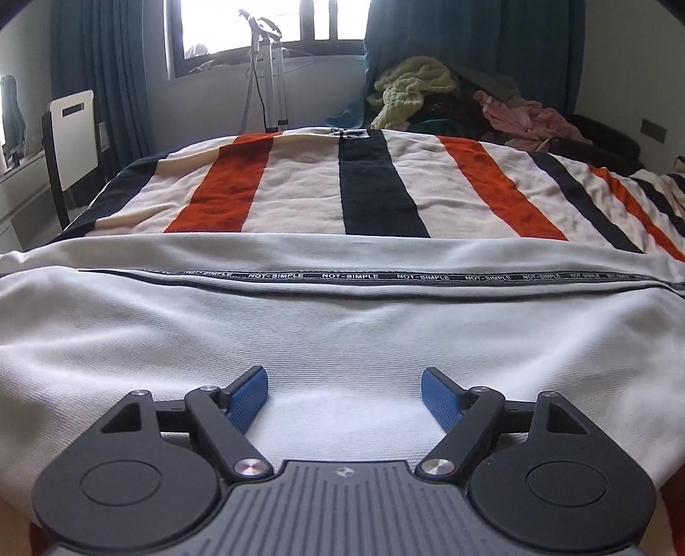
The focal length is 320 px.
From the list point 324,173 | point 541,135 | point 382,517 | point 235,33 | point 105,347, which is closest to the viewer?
point 382,517

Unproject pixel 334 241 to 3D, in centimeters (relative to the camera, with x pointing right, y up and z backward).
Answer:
(-1.0, 4.6, -26.0)

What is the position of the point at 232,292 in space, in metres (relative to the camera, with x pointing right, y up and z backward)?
(-0.080, 0.004, -0.215)

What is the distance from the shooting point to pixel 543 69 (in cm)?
128.0

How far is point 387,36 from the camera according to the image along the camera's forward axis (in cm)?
115.5

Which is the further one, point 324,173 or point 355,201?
point 324,173

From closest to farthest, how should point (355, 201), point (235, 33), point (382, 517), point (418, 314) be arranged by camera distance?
point (382, 517), point (418, 314), point (355, 201), point (235, 33)

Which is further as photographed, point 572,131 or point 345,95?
point 345,95

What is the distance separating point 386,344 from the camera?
0.597 ft

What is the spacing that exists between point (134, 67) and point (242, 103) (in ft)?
2.235

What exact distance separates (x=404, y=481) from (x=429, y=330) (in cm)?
14.1

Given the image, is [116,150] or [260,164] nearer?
[260,164]

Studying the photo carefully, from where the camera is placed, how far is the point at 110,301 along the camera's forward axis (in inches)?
6.90

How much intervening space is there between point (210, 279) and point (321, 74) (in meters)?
1.571

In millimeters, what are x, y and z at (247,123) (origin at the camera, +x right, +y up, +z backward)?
(-499, 878, -1384)

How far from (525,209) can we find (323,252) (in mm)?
331

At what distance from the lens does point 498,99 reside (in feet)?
3.716

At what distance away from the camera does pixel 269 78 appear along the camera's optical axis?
1.234 metres

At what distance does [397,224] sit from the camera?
33.9 centimetres

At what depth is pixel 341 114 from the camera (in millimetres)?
1365

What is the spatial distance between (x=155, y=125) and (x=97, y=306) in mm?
1763

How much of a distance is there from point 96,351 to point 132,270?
4.31 inches

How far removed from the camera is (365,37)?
1.162m
